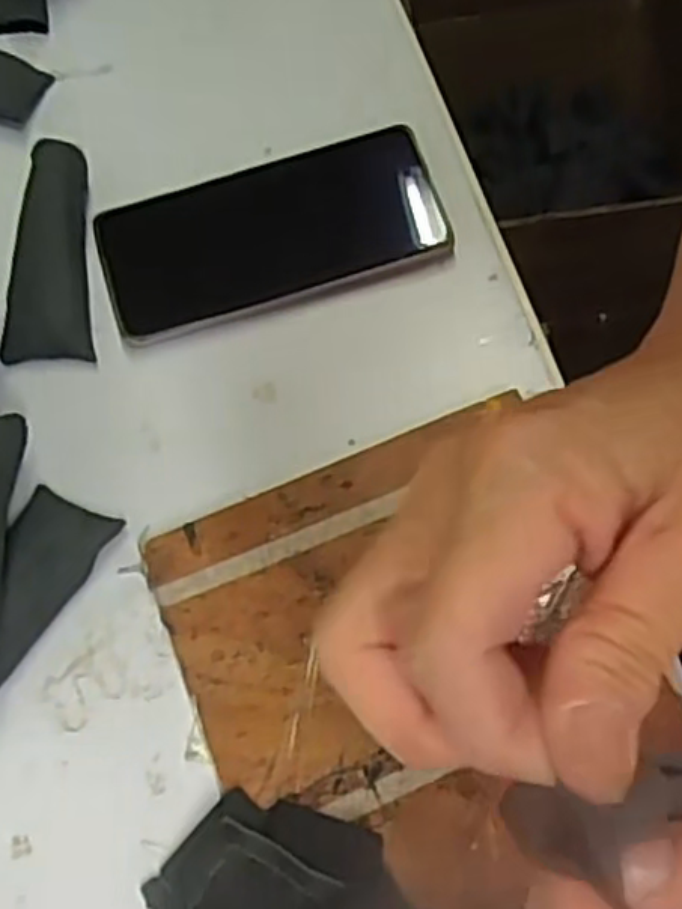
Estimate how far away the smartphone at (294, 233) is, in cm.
46.1
